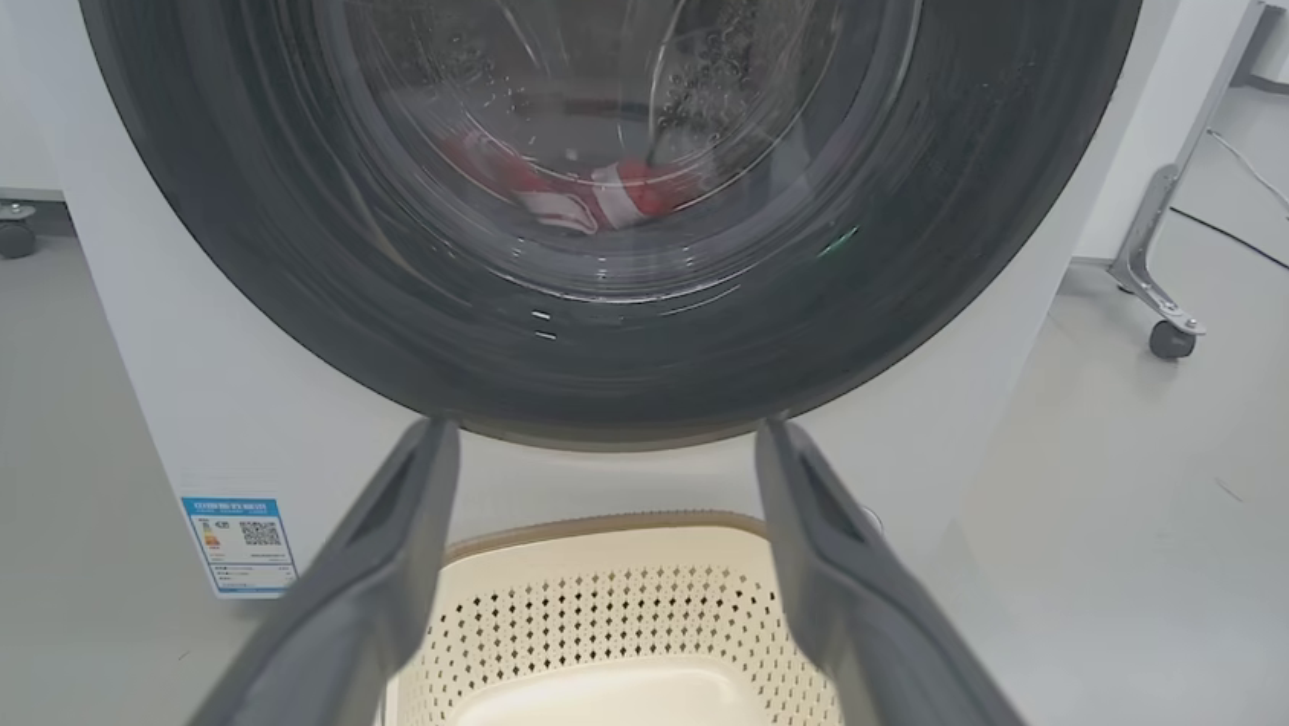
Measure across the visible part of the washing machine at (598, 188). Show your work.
Actual size ~ 55.0 cm
Endpoints: (64, 188), (1094, 188)
Size in pixels = 1094 - 64 = 1030 px
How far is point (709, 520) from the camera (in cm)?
51.6
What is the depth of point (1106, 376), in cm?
97.7
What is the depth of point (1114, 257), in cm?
111.1
